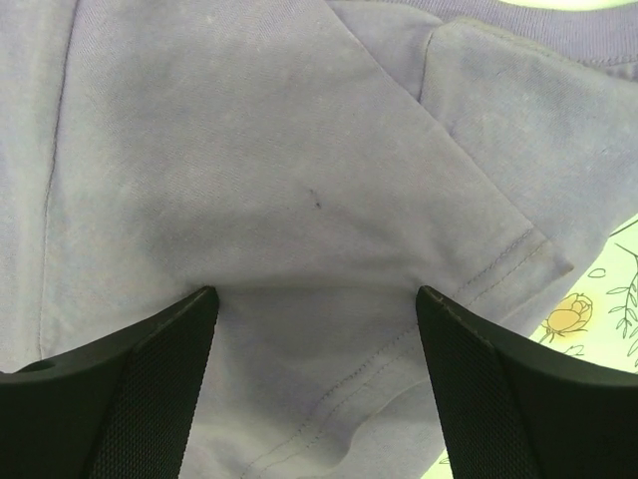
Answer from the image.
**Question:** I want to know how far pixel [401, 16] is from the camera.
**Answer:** roughly 13.4 cm

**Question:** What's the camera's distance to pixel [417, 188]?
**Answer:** roughly 14.8 cm

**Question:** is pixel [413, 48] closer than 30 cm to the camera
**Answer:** yes

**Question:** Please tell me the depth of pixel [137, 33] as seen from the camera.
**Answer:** roughly 13.4 cm

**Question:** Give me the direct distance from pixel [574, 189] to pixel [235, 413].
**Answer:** roughly 16.5 cm

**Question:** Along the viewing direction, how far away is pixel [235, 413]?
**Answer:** roughly 16.9 cm

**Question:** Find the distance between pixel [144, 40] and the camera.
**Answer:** roughly 13.5 cm

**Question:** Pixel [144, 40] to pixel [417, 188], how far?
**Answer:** roughly 11.0 cm

